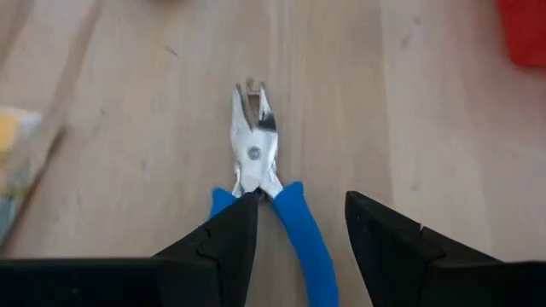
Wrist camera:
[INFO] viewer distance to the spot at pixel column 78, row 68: 170 mm
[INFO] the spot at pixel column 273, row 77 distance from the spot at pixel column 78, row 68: 121 mm
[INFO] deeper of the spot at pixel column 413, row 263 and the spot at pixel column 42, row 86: The spot at pixel column 42, row 86
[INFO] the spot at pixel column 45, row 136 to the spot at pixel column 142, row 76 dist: 60 mm
